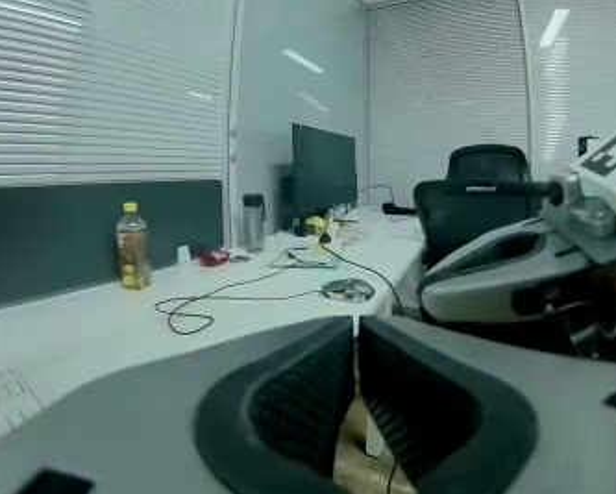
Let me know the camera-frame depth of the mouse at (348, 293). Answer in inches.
Roughly 24.7 in.
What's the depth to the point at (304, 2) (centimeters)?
Roughly 109.3 cm.
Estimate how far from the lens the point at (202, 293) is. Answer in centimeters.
Roughly 68.1 cm.
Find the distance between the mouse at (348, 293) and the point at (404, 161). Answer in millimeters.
Roughly 1539 mm.
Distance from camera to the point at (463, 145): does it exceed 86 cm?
Yes.
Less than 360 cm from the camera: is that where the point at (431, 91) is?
Yes.
